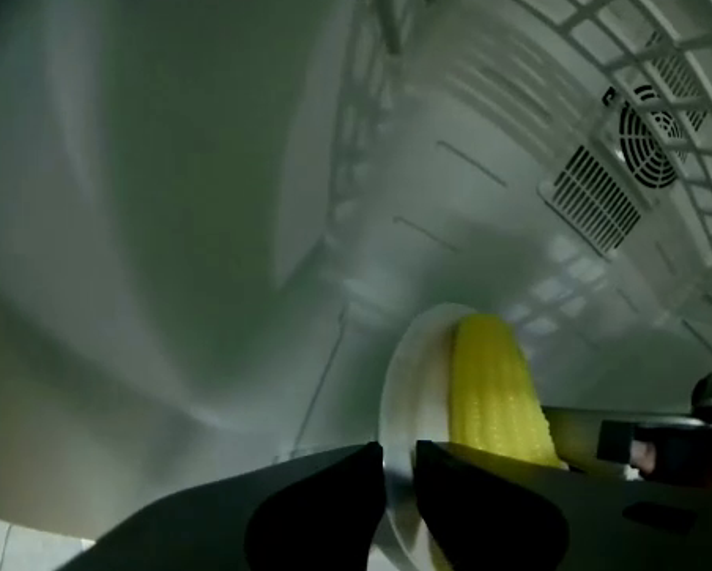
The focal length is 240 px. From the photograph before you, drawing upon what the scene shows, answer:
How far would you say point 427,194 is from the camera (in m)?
0.165

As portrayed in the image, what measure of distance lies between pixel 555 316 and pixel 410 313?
0.464 feet

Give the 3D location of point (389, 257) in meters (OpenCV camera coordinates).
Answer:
(0.027, -0.023, 0.192)

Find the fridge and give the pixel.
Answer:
(207, 163)

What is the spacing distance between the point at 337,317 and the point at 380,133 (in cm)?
13.1

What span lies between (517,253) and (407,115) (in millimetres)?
130

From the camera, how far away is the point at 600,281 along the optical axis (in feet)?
0.490

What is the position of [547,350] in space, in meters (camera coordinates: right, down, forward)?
(0.196, 0.062, 0.190)

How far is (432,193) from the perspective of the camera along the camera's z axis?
0.163 m

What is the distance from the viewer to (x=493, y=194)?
0.152m

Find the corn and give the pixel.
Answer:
[493, 391]

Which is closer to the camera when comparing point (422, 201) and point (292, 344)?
point (292, 344)

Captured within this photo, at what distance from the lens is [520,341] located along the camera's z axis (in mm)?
194

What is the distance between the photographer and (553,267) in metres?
0.160

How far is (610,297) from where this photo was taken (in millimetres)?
150

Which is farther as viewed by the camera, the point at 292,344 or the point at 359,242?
the point at 359,242

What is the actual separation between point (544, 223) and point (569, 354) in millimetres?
150

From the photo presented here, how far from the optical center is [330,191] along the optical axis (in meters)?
0.164

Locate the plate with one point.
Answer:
(411, 384)

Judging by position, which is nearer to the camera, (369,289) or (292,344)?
(292,344)
